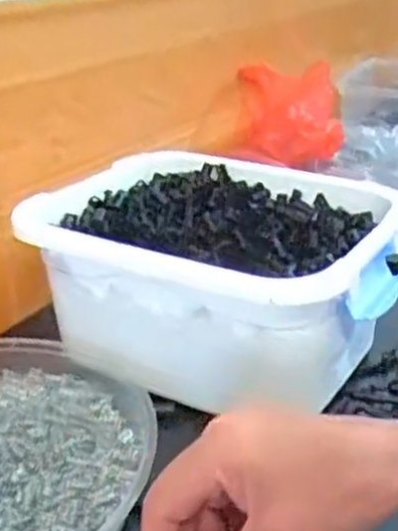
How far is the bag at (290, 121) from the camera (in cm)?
83.8
